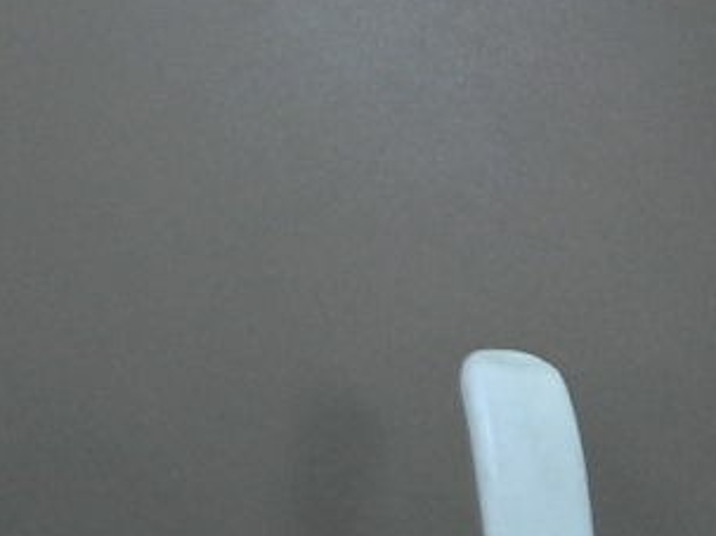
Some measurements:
How far does the spot at (561, 513) lie from the point of view of this shot? Use inches. Tell me briefly.
=> Maybe 6.3in.
Report the depth value at the spot at (298, 216). Use inches. Answer in a sentence.
=> The depth is 11.2in.
Let me know the depth of the spot at (119, 367). Use inches. Tell me briefly.
=> About 10.9in.
